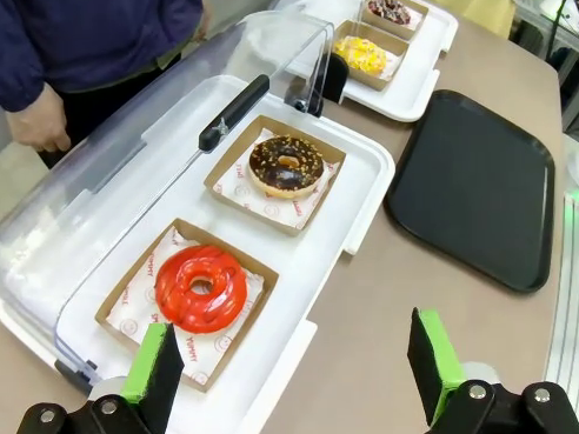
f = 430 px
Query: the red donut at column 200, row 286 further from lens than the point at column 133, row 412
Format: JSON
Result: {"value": true}
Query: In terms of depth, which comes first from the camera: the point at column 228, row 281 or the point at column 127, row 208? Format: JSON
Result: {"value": "point at column 228, row 281"}
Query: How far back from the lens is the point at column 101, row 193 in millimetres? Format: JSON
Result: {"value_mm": 478}
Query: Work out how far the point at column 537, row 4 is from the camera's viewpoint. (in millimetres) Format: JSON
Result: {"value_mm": 1167}
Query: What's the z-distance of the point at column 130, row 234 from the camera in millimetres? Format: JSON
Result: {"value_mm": 466}
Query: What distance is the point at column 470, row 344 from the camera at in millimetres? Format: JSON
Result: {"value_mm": 454}
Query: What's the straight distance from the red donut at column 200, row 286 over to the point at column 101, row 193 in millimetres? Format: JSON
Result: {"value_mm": 180}
